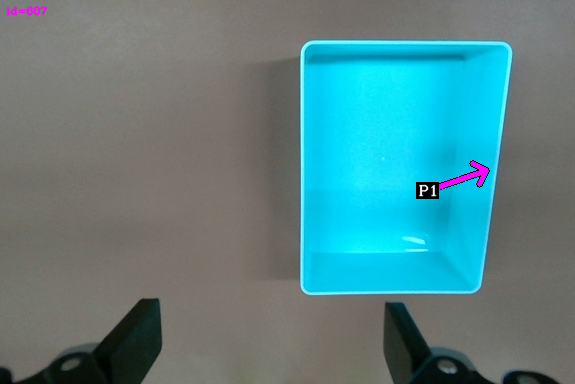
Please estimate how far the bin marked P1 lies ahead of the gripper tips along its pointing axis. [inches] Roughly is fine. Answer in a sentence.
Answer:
The fingertips would draw level with the bin marked P1 after a forward move of 11in.
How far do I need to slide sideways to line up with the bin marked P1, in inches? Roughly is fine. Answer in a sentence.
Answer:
Measured left/right from the fingertips, the bin marked P1 sits 9in to the right.
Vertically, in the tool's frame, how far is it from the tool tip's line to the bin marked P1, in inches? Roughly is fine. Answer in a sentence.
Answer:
In the end effector frame, the vertical misalignment between the approach axis and the bin marked P1 is 1in up.
